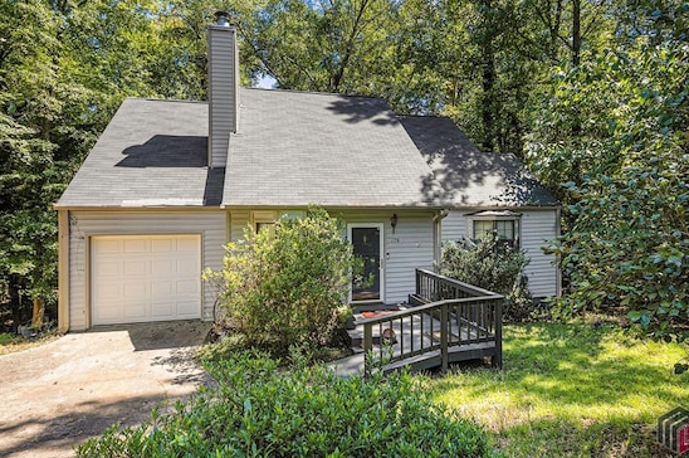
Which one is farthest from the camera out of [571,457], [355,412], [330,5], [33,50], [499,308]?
[330,5]

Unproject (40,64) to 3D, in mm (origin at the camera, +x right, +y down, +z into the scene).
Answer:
(-8202, -4455, 10626)

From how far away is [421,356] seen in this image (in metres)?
5.63

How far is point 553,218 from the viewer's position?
1043 centimetres

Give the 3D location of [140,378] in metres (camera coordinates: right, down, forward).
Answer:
(-3.00, 2.19, 5.88)

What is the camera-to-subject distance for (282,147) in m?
9.88

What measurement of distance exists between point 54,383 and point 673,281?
7557 millimetres

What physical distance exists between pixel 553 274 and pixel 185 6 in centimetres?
1767

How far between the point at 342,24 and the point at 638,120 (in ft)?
54.6

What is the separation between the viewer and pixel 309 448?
188cm

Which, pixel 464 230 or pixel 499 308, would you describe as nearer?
pixel 499 308

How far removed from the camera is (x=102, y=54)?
43.1 ft

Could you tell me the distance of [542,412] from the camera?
442 centimetres

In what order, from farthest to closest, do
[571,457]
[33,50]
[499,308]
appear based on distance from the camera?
[33,50] > [499,308] > [571,457]

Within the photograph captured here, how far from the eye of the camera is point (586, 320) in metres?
9.00

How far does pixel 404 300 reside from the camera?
926cm

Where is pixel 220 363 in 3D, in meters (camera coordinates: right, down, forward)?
(-0.77, 0.83, 2.47)

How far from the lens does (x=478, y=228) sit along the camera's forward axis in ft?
32.9

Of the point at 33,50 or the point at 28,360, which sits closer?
the point at 28,360

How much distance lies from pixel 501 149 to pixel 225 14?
1184 centimetres

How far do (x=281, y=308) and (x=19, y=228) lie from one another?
9.02 metres

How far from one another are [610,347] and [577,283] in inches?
185

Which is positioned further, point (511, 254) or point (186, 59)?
point (186, 59)
